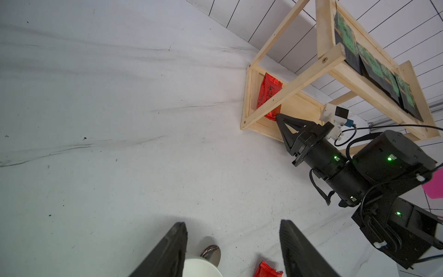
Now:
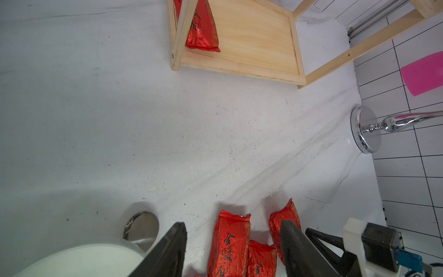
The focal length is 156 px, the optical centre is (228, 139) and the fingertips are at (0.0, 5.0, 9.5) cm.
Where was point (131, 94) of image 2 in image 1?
[218, 157]
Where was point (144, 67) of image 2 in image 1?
[227, 140]
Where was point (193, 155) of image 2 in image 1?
[246, 208]
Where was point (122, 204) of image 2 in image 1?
[200, 235]
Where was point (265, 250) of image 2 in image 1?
out of view
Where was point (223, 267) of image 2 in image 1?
out of view
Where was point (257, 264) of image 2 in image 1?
out of view
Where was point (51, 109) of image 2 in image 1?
[178, 161]
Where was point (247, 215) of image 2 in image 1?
[280, 272]
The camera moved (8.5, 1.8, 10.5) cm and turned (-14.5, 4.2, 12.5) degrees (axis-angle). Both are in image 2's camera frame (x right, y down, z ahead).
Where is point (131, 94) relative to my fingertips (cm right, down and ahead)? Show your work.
Same point in image 1: (218, 157)
Lens distortion: small
Corrected for the turn = (218, 157) rotated by (14.5, -4.2, -12.5) degrees = (206, 121)
Parallax in x = 206 − 131 = 75 px
Pixels from centre = 206 − 228 = -22 px
Depth = (focal length × move right − pixels from centre × move ahead) / parallax = (156 × 8.5 − (-22) × 10.5) / 75 = (1326 − (-231)) / 75 = 1557 / 75 = 20.8 cm
Right of the camera ≈ -13.0 cm
Down from the camera ≈ -5.6 cm
Offset = (right, down, depth) − fingertips = (-13.0, -5.6, 20.8) − (0.0, 5.0, 9.5) = (-13.0, -10.6, 11.3) cm
Between the fingers? no
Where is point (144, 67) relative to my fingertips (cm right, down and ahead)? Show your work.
Same point in image 1: (227, 140)
Lens distortion: small
Corrected for the turn = (227, 140) rotated by (14.5, -4.2, -12.5) degrees = (211, 101)
Parallax in x = 211 − 144 = 67 px
Pixels from centre = 211 − 228 = -17 px
Depth = (focal length × move right − pixels from centre × move ahead) / parallax = (156 × 8.5 − (-17) × 10.5) / 67 = (1326 − (-178.5)) / 67 = 1504.5 / 67 = 22.5 cm
Right of the camera ≈ -12.2 cm
Down from the camera ≈ -9.7 cm
Offset = (right, down, depth) − fingertips = (-12.2, -9.7, 22.5) − (0.0, 5.0, 9.5) = (-12.2, -14.7, 13.0) cm
Between the fingers? no
